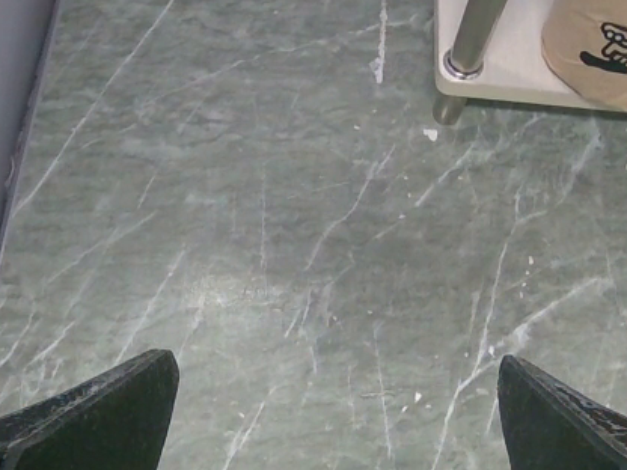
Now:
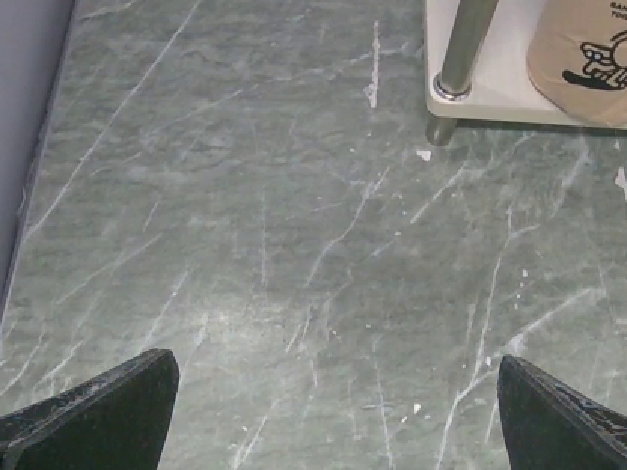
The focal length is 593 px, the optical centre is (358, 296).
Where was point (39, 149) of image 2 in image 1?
[29, 118]
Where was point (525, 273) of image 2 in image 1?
[531, 260]
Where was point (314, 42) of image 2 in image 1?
[318, 12]
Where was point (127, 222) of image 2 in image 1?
[121, 197]
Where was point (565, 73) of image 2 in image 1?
[583, 54]
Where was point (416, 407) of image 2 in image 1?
[417, 396]
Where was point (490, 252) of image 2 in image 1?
[496, 238]
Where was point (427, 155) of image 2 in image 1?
[434, 135]
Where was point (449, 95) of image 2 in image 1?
[460, 73]
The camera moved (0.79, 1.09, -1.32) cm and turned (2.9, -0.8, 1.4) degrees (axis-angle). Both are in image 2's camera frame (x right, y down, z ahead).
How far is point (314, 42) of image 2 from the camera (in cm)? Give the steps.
Match in image 1: (318, 12)
Lens distortion: small
With the camera's turn undone = (318, 12) rotated by (-2.9, 0.8, -1.4) degrees = (321, 49)
Shift in x = 321 − 314 = 7 px, too small to triangulate
Depth by eye ≈ 55.4 cm
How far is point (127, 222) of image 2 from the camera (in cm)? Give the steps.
Match in image 1: (121, 197)
Lens distortion: small
With the camera's turn undone = (121, 197) rotated by (-2.9, 0.8, -1.4) degrees = (130, 234)
Shift in y = 234 − 222 = 12 px
Pixels from centre = 234 − 296 = -62 px
Depth = (focal length × move down − pixels from centre × move ahead) / shift = (593 × 1.09 − (-62) × (-1.32)) / 12 = (646.37 − 81.84) / 12 = 564.53 / 12 = 47.0 cm
